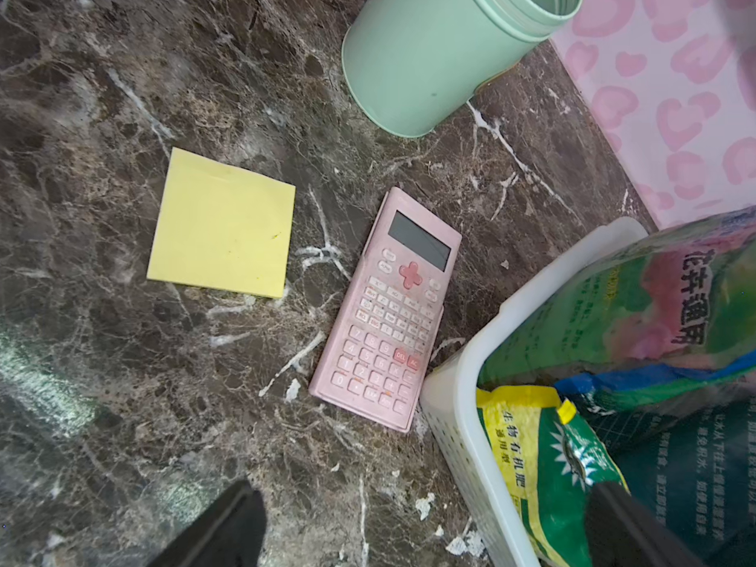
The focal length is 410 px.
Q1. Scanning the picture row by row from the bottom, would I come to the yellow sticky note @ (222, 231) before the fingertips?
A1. no

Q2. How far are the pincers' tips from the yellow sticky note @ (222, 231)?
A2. 8.6 inches

